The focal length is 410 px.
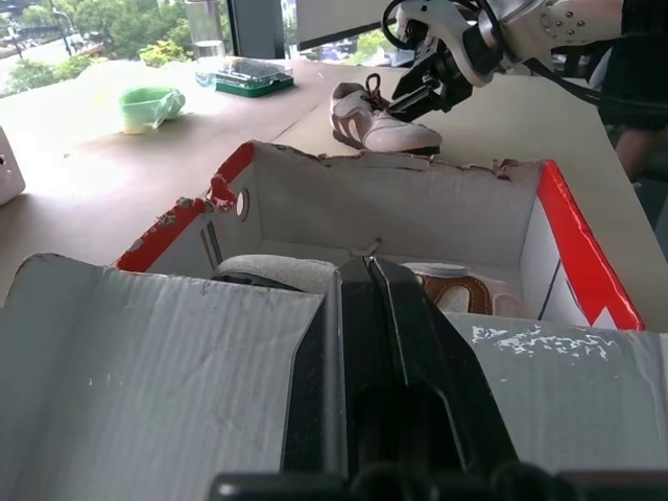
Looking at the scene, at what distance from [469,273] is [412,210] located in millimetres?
84

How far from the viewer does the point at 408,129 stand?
0.393 meters

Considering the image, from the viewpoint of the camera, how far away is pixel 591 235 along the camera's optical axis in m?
0.175

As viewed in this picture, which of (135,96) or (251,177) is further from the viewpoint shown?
(135,96)

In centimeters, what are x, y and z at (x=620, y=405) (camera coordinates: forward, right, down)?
(12.1, 8.5, 4.6)

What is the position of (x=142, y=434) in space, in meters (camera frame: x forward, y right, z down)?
(0.121, -0.057, 0.055)

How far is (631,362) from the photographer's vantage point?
0.410ft

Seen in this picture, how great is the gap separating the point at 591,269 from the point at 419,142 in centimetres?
25.2

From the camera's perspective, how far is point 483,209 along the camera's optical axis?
0.265 m

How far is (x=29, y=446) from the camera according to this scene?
12.3 centimetres

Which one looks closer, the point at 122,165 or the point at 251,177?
the point at 251,177

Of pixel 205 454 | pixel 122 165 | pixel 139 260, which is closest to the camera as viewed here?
pixel 205 454

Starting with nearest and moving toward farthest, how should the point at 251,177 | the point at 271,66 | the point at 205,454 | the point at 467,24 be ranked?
the point at 205,454, the point at 251,177, the point at 467,24, the point at 271,66

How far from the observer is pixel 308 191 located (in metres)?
0.280

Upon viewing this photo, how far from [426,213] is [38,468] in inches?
9.19

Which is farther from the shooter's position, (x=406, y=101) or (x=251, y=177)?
(x=406, y=101)

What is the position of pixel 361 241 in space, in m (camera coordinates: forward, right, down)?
(0.293, 0.019, -0.007)

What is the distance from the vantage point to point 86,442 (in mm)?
123

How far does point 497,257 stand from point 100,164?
0.405m

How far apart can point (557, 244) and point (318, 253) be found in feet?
0.495

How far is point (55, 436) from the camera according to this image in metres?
0.124

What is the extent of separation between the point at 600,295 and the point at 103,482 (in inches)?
7.10

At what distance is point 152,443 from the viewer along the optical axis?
11.9cm
